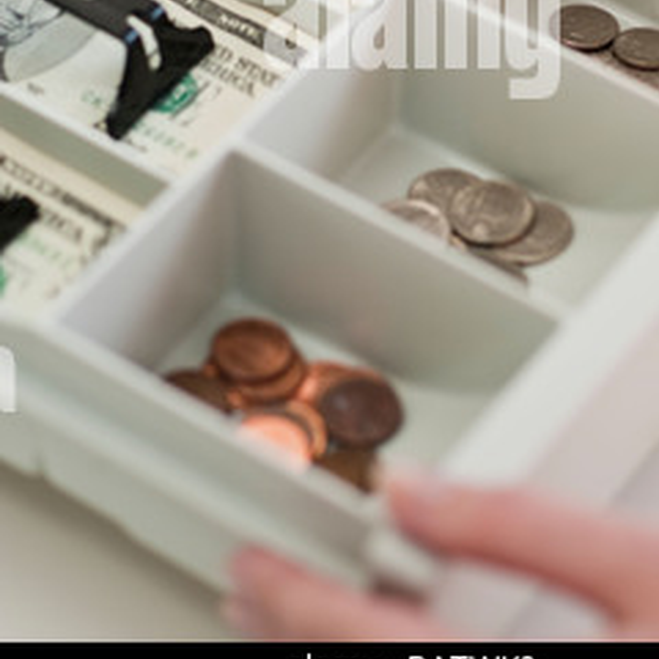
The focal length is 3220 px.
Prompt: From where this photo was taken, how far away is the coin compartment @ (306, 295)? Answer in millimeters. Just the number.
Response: 762

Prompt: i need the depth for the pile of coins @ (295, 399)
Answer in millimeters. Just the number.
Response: 749

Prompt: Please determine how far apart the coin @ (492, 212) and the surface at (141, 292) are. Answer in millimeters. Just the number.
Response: 100

